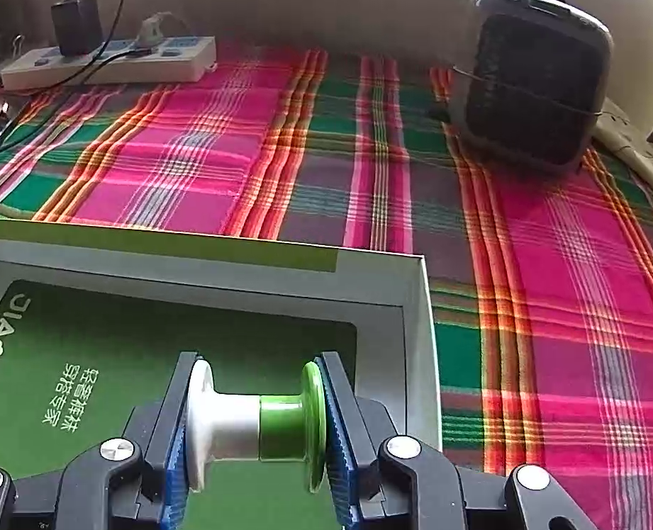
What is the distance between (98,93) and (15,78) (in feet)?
0.43

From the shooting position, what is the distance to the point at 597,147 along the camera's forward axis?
0.37 m

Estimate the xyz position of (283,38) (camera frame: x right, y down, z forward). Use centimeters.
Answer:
(-4.2, -26.8, 46.7)

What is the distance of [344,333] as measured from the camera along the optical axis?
0.639 feet

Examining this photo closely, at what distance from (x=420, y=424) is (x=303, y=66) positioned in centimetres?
37.8

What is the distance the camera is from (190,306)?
0.20 m

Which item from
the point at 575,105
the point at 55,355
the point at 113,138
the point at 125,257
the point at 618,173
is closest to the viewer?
the point at 55,355

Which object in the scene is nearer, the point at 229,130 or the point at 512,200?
the point at 512,200

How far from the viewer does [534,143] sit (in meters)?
0.29

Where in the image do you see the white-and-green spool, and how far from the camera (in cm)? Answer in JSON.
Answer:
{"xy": [254, 426], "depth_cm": 9.5}

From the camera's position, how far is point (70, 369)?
0.17 m

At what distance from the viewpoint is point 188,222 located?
0.785 ft

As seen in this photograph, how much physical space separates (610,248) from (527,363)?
0.14 metres

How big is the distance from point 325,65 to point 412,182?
0.21 m

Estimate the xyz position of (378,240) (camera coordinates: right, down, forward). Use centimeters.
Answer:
(2.9, -1.4, 24.4)

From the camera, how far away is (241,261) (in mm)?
190

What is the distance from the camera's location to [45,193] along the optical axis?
24.7 cm

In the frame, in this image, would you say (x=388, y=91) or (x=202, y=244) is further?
(x=388, y=91)
